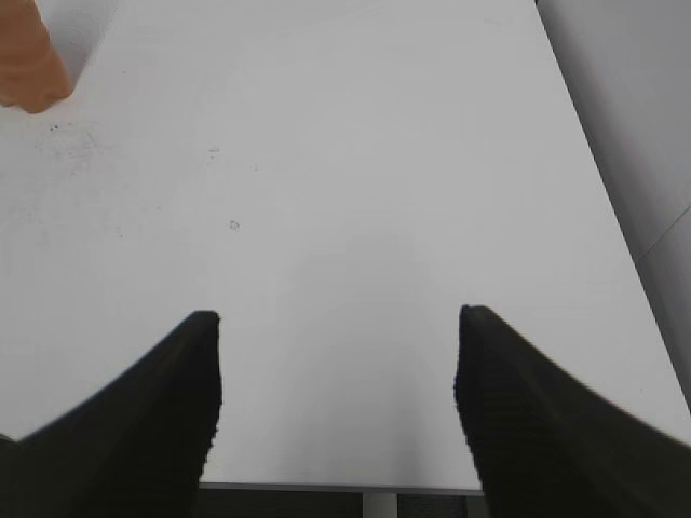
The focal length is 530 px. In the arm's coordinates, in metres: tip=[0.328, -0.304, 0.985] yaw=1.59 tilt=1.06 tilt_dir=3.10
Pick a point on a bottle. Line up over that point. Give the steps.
Bottle: at (35, 81)
Going straight down, the gripper lands at: (292, 517)
Gap right in the image ≈ -0.229 m
Gap up in the image ≈ 0.323 m
Image right, in the arm's axes = (cos(yaw), sin(yaw)) = (cos(1.59), sin(1.59)) = (-0.019, 1.000)
Image up, in the arm's axes = (-sin(yaw), cos(yaw)) = (-1.000, -0.019)
Move = gap right * image right + gap up * image up = -0.229 * (-0.019, 1.000) + 0.323 * (-1.000, -0.019) = (-0.319, -0.235) m
Goal = tip + move = (0.328, -0.304) + (-0.319, -0.235) = (0.009, -0.539) m
Length of the move = sqrt((-0.319)^2 + (-0.235)^2) = 0.396 m
Already lined up (within 0.02 m)? 0.396 >= 0.02, so no
